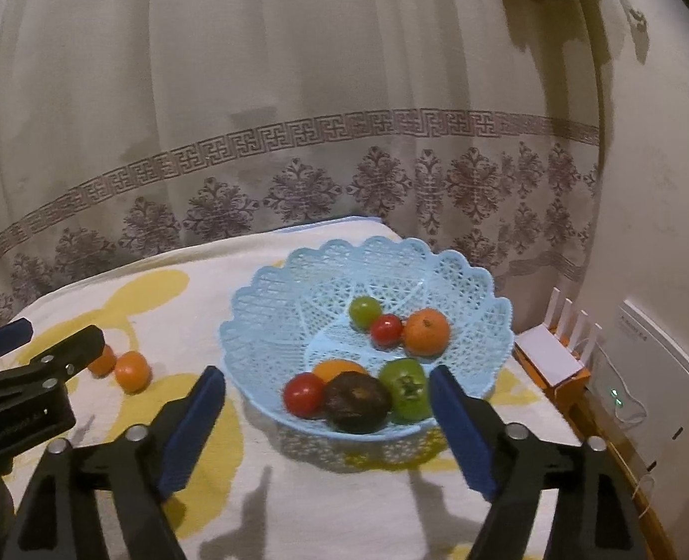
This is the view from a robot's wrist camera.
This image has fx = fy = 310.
The spot at [569, 393] vs the spot at [193, 42]: is the first one nearer the camera? Write 1 for yes and 0 for no. Answer: 0
Where along the depth axis is the spot at [206, 240], counting from the camera (centimeters)? Round it. Answer: 55 cm
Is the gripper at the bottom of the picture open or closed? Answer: It's open.
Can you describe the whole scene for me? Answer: A robot gripper reaches over a table covered with a white and yellow cloth, where a scalloped blue basket holds a mix of round fruits or vegetables in red, green, orange and dark brown. Two small orange fruits sit on the cloth to the left. Behind the table hangs a pale curtain with a patterned border, and there is networking equipment by the wall on the right.
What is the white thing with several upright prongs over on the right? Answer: A Wi-Fi router.
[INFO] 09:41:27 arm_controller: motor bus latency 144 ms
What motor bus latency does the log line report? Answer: 144 ms
Depth check: is the spot at [511, 172] in front of the spot at [311, 49] from the camera's point of view? Write 1 for yes and 0 for no. Answer: 0
